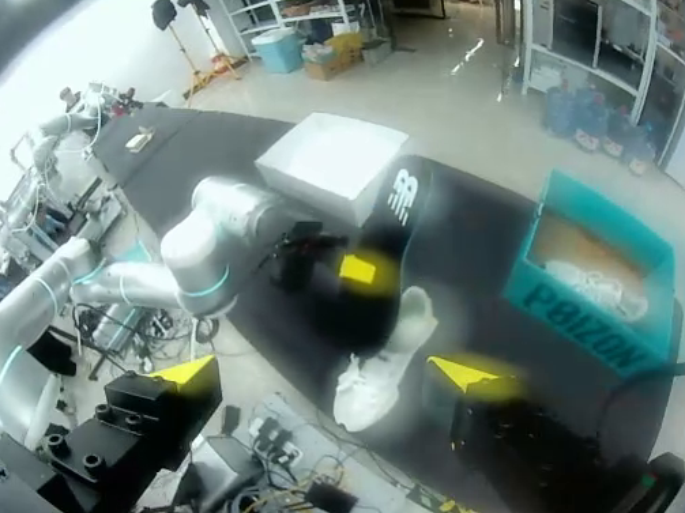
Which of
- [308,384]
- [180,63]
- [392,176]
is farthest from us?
[180,63]

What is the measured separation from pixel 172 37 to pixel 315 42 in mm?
2254

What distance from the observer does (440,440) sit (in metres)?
0.437

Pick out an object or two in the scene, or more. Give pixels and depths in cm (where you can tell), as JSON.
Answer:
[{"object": "shoe", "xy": [383, 363], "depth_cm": 42.0}, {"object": "shoebox", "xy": [587, 302]}, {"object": "insole", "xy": [383, 241], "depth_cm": 32.8}]

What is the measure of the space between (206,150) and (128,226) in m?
2.045

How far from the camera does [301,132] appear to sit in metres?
0.843

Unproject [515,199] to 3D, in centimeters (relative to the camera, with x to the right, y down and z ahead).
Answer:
(46.5, -15.2, 66.0)

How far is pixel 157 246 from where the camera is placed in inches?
81.87

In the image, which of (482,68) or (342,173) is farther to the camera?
(482,68)

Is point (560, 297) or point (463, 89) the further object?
point (463, 89)

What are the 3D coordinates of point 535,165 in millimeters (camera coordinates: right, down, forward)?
(1393, -648, 1644)

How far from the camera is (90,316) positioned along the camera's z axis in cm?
138.7

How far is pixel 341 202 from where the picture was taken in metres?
0.681

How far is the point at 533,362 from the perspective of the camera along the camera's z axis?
46.1cm

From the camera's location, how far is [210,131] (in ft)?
4.120

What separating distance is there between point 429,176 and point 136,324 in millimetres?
2111

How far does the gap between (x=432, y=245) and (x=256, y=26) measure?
197.61 inches

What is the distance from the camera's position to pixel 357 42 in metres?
2.752
